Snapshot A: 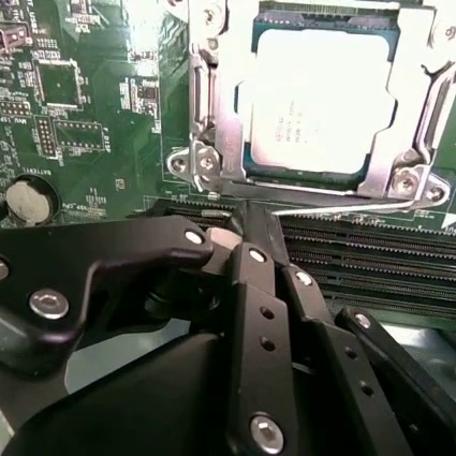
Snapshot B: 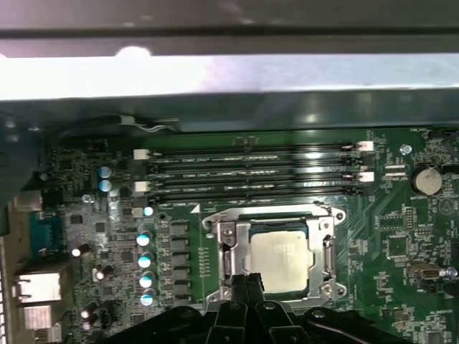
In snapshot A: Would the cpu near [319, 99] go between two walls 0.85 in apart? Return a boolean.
False
